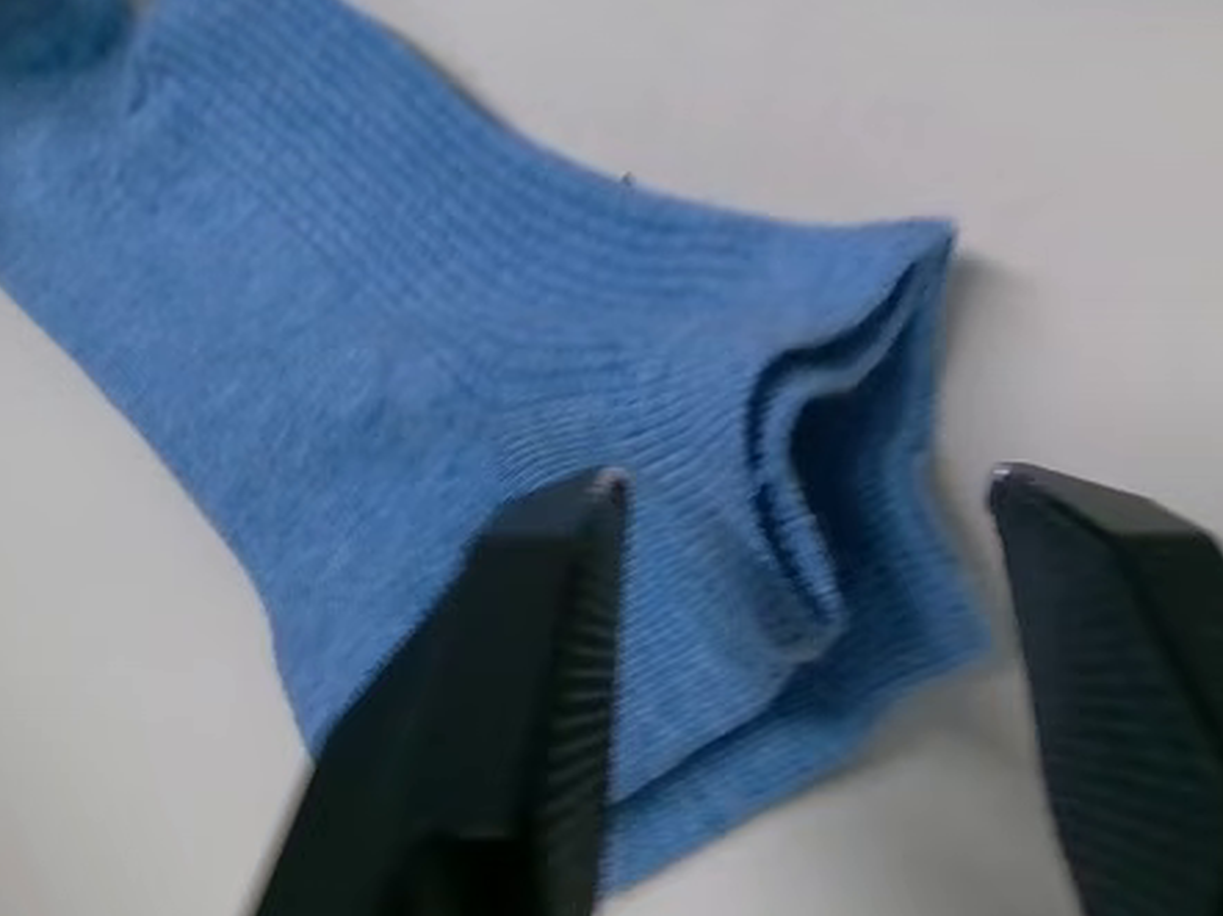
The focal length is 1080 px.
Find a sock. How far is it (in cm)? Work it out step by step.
Location: (372, 316)
Opposite edges: (295, 708), (531, 144)
Size in the image = √((531 - 295)² + (708 - 144)²) = 611 px
Physical size ≈ 9.0 cm
Distance from the camera = focal length · physical size / size in the image = 1080 · 9.0 / 611 = 15.9 cm
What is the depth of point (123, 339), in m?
0.189
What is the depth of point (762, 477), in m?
0.115
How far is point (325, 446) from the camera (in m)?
0.157
